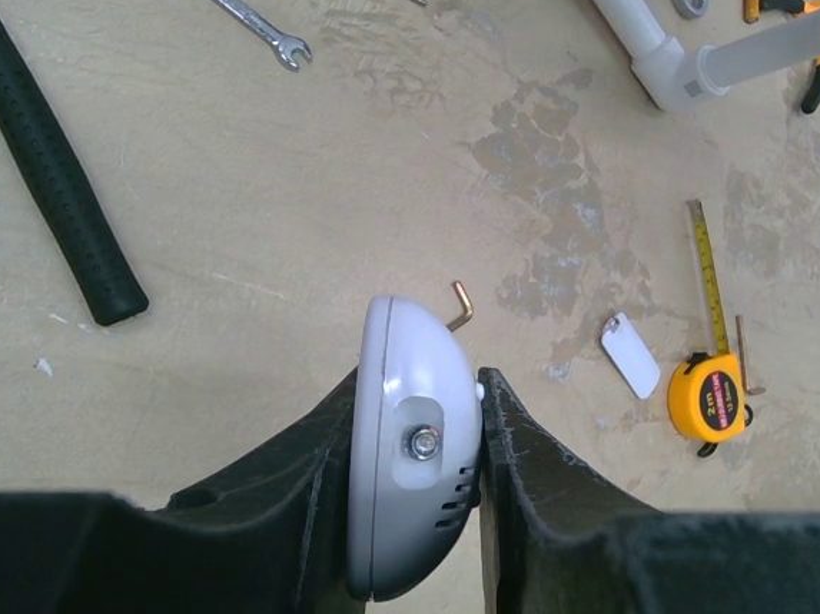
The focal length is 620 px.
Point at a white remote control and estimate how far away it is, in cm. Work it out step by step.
Position in the image: (411, 478)
Opposite edges: (351, 447), (480, 453)
Apparent span = √((480 - 351)² + (453 - 447)²) = 129 px
Actual span ≈ 2.3 cm
Distance = focal length · actual span / apparent span = 620 · 2.3 / 129 = 11.1 cm
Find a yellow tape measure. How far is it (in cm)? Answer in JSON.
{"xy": [707, 397], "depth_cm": 41.0}
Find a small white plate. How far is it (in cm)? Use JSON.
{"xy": [630, 354], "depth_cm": 39.9}
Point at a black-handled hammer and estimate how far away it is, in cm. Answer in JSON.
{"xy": [36, 156], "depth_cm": 23.1}
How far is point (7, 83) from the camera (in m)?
0.229
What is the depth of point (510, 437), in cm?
11.1
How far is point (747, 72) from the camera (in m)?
0.373
